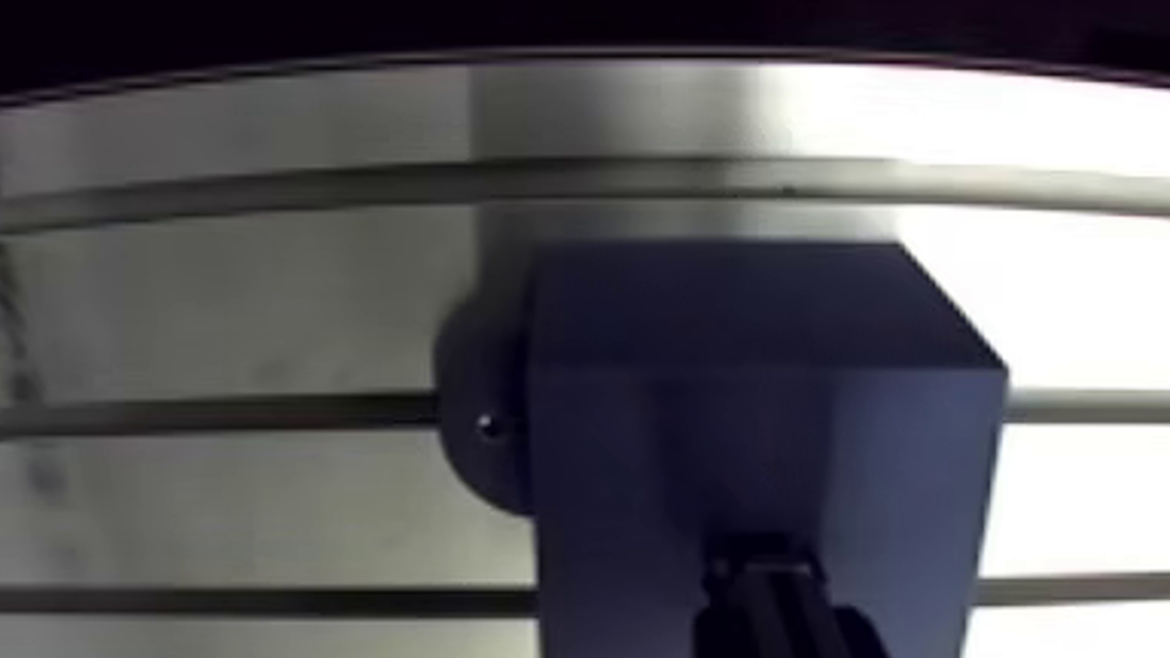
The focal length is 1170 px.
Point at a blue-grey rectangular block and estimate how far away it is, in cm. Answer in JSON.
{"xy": [766, 379], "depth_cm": 17.2}
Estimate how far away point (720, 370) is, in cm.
17.2
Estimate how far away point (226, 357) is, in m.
0.24
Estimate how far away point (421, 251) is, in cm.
23.4
